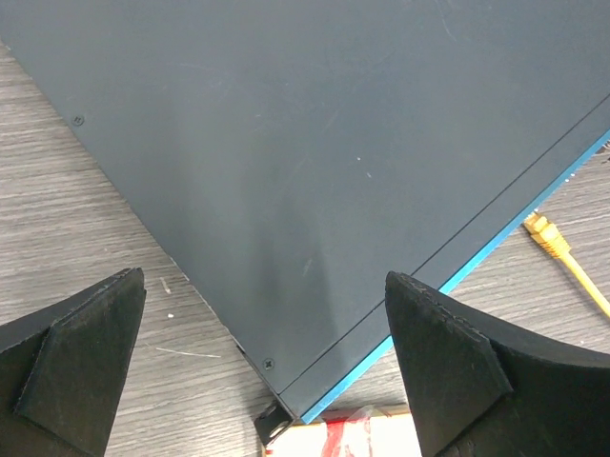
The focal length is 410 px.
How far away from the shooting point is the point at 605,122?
27.2cm

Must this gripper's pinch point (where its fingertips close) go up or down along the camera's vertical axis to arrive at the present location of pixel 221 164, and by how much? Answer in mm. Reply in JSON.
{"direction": "up", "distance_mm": 52}

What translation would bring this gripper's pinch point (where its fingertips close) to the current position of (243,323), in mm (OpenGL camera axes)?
(-15, -27, -49)

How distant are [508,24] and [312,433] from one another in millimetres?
273

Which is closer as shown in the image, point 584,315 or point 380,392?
point 380,392

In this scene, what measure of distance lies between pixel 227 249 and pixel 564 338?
237 millimetres

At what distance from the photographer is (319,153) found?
0.224 metres

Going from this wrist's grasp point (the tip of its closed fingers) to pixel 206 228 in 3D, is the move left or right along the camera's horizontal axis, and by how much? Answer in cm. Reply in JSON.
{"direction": "left", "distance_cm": 3.4}

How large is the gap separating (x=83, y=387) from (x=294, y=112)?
6.73 inches

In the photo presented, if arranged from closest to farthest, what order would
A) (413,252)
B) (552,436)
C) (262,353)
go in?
(552,436), (262,353), (413,252)

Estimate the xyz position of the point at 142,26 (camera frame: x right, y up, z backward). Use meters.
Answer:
(-0.087, 0.108, -0.213)

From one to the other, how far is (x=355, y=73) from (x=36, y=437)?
0.223m

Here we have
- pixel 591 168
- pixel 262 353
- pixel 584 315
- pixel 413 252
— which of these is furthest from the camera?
pixel 591 168

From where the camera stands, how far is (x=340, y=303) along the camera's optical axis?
21.1 cm

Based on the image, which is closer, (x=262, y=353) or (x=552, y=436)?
(x=552, y=436)

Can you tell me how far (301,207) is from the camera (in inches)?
8.49

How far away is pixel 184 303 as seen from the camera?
234 millimetres

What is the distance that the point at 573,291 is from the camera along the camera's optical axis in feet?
0.970

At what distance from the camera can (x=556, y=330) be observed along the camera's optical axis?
287 mm

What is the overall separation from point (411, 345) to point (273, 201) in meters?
0.110

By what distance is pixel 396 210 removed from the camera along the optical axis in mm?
228

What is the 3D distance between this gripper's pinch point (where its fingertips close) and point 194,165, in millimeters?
88

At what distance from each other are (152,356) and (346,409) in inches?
4.56

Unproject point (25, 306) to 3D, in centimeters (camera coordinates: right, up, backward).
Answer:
(-15.5, -4.3, -21.4)

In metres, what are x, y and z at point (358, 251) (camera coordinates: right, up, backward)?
(0.028, -0.012, -0.218)

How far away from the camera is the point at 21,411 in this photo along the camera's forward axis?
0.236 feet

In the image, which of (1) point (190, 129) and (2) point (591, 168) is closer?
(1) point (190, 129)
